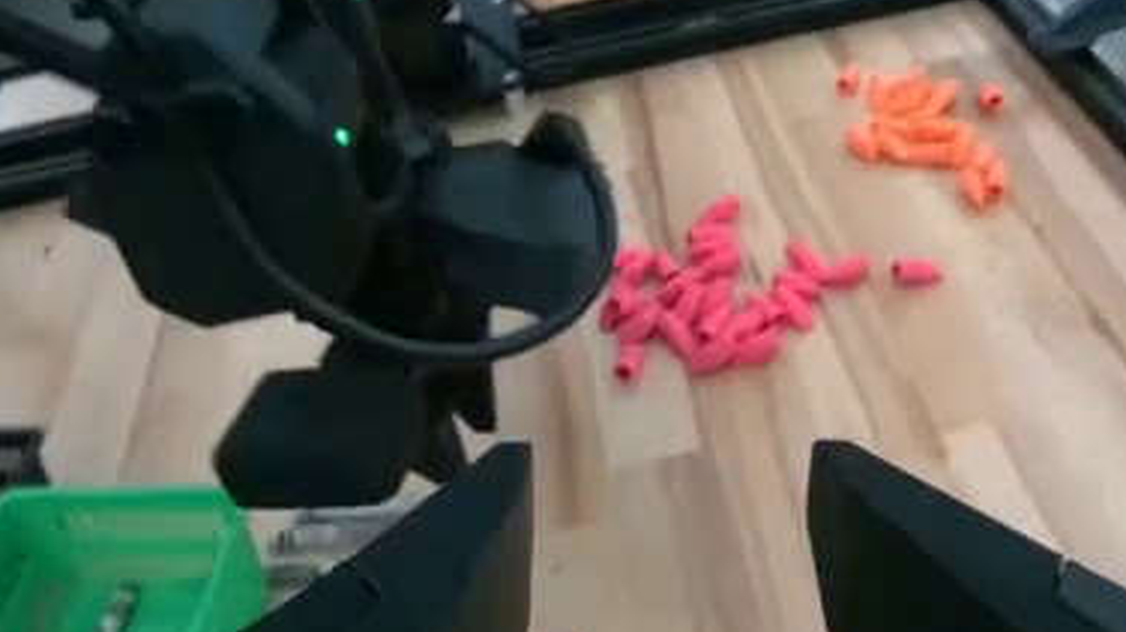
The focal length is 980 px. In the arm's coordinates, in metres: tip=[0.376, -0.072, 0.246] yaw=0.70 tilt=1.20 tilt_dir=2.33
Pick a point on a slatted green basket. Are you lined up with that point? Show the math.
Slatted green basket: at (67, 543)
Where the gripper would land if lowered vertically: below the picture
Offset right in the picture ≈ -0.262 m
Offset up in the picture ≈ 0.163 m
Picture right, in the arm's axes = (cos(yaw), sin(yaw)) = (cos(0.70), sin(0.70)) = (0.765, 0.644)
Picture up, in the arm's axes = (-sin(yaw), cos(yaw)) = (-0.644, 0.765)
Move = offset right × picture right + offset up × picture up = -0.262 × (0.765, 0.644) + 0.163 × (-0.644, 0.765) = (-0.305, -0.044) m
Goal = tip + move = (0.376, -0.072) + (-0.305, -0.044) = (0.071, -0.116) m
Length of the move = √((-0.305)² + (-0.044)²) = 0.308 m
Lined up (within 0.02 m)? 0.308 ≥ 0.02, so no
